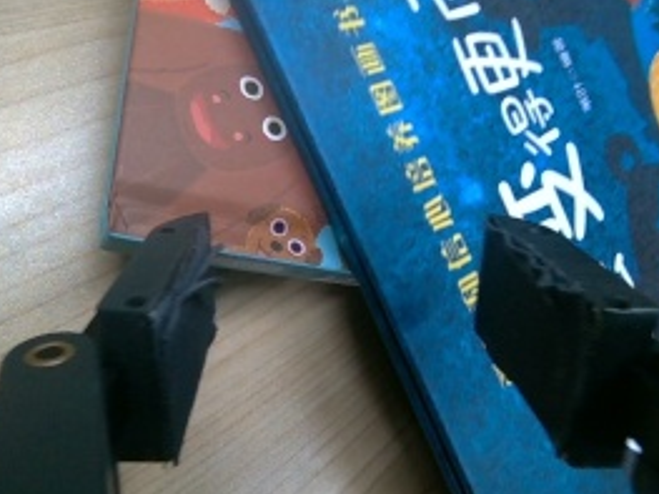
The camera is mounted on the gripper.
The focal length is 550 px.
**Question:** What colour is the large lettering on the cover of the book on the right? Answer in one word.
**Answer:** White

**Question:** Of point (x=186, y=33) and point (x=374, y=349), which has the smaller depth?
**Answer:** point (x=186, y=33)

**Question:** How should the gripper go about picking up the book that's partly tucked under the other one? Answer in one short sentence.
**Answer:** Lift the top book off first, then grip the lower one gently by its exposed edge.

**Question:** Depth reading at point (x=372, y=415)? Report lengths in mm. Roughly is fine.
**Answer:** about 136 mm

**Question:** the depth at the orange-brown book near (x=209, y=124)? Report lengths in mm. Roughly is fine.
**Answer:** about 107 mm

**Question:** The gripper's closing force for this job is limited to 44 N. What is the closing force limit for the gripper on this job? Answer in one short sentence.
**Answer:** The closing force is limited to 44 N.

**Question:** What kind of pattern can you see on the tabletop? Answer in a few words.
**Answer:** Light wood grain

